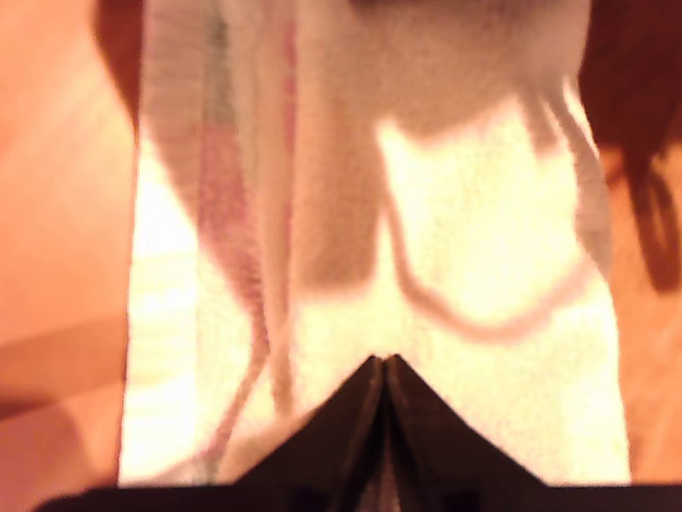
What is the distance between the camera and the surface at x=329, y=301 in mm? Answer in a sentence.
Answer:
The z-distance from the camera to the surface at x=329, y=301 is 134 mm.
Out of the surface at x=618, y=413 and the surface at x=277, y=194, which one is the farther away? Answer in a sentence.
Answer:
Out of the surface at x=618, y=413 and the surface at x=277, y=194, the one further from the camera is the surface at x=618, y=413.
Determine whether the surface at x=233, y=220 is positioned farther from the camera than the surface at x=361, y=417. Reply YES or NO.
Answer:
YES.
